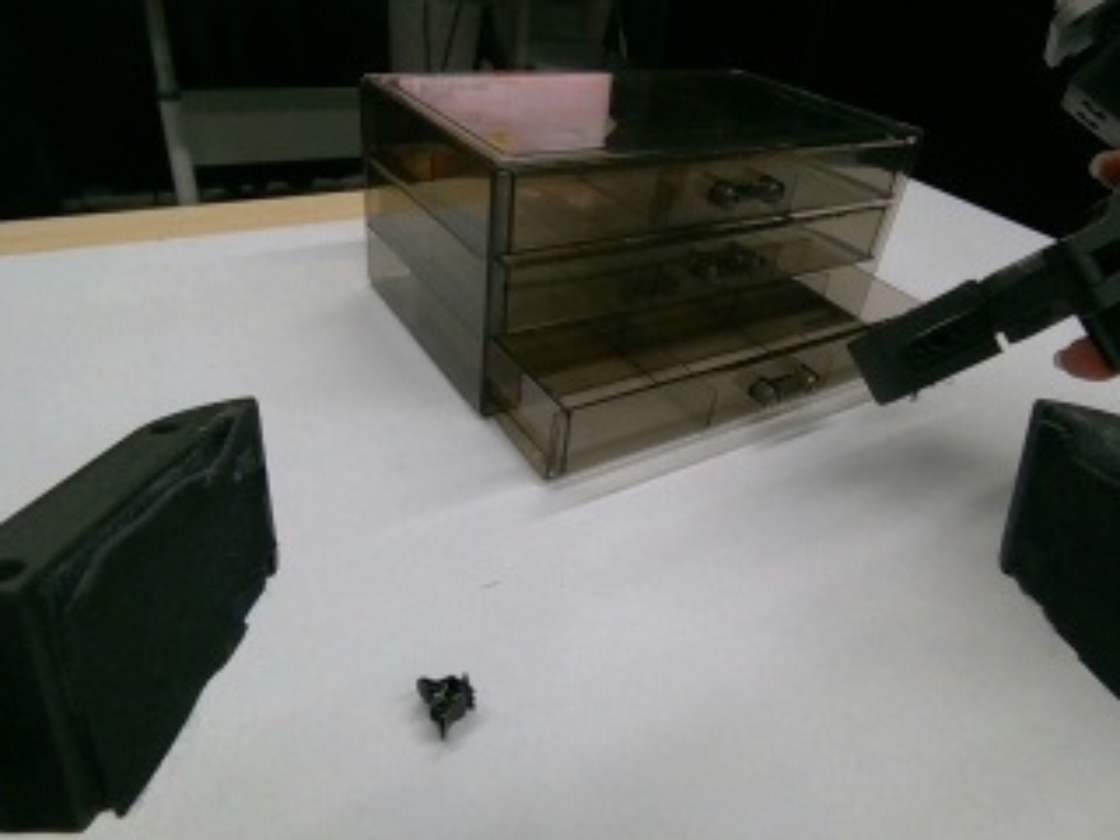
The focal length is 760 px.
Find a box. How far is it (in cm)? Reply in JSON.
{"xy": [631, 218], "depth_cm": 29.7}
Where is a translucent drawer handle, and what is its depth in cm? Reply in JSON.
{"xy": [761, 187], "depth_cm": 32.6}
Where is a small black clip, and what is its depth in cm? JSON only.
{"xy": [446, 691], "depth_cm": 19.9}
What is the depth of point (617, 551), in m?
0.259
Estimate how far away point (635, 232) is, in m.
0.301
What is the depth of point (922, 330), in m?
0.227
